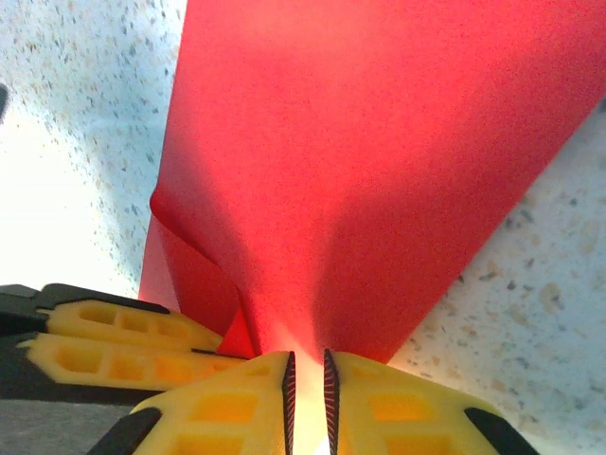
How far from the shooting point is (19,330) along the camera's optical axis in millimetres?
98

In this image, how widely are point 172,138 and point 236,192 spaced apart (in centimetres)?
3.1

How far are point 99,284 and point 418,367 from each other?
165mm

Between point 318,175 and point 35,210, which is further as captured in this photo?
point 35,210

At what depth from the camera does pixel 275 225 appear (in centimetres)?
10.3

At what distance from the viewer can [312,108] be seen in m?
0.086

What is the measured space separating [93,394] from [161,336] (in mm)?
33

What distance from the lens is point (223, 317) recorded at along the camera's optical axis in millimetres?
127

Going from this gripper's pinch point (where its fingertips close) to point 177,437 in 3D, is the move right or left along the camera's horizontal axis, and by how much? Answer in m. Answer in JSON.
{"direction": "left", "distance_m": 0.021}

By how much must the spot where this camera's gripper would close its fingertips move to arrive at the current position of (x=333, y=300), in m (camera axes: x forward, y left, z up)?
(0.004, -0.006, 0.016)

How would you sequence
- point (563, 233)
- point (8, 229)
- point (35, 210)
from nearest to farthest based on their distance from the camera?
1. point (563, 233)
2. point (35, 210)
3. point (8, 229)

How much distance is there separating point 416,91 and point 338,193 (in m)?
0.028

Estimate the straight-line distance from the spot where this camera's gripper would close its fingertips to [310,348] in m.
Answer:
0.013

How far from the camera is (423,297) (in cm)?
8.2

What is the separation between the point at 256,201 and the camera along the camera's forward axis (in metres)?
0.105

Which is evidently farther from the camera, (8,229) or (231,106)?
(8,229)

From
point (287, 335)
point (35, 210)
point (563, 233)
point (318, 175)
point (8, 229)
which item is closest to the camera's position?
point (563, 233)

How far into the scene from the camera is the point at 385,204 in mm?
81

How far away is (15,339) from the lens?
9.0cm

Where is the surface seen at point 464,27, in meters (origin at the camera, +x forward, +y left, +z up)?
(0.063, -0.028, 0.035)

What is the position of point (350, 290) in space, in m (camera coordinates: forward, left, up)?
(0.093, -0.012, -0.015)

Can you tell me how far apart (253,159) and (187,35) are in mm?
39

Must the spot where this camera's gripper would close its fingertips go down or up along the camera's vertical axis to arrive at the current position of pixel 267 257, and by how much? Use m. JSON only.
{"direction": "up", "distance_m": 0.027}

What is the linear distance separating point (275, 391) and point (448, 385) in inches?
1.68

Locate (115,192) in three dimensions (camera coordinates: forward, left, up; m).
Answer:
(0.153, 0.078, 0.016)

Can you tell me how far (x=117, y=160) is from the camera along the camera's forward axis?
0.146 meters

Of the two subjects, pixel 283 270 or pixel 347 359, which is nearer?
pixel 347 359
